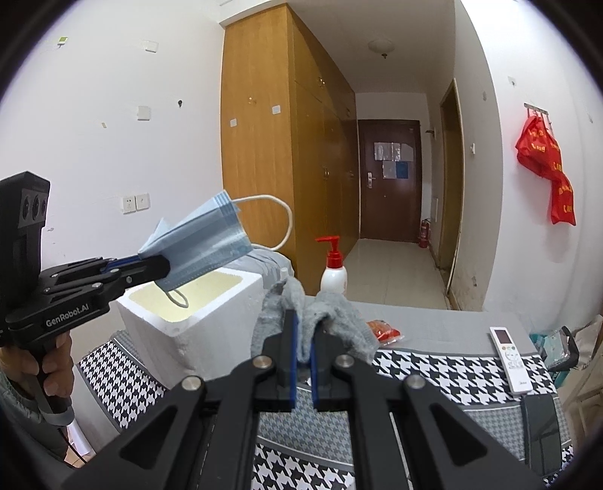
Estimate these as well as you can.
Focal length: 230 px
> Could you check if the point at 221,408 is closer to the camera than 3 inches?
Yep.
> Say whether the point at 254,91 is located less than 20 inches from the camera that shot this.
Nope.
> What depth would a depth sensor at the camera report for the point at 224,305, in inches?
Judging by eye, the point at 224,305 is 10.4 inches from the camera.
